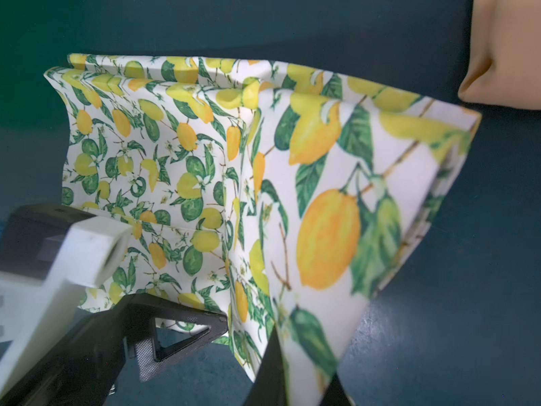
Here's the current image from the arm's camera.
Question: What distance is the spot at pixel (x=184, y=155) from the camera at (meters)?
Answer: 0.219

Question: Depth comparison between the spot at pixel (x=385, y=51) and the spot at pixel (x=234, y=50): which is farther?
Answer: spot at pixel (x=234, y=50)

Question: What distance is the spot at pixel (x=396, y=55) from the camera at (meters)?
Answer: 0.150

Question: Determine the distance from the spot at pixel (x=72, y=160) to the spot at pixel (x=183, y=268). In meters, please.
Answer: 0.173

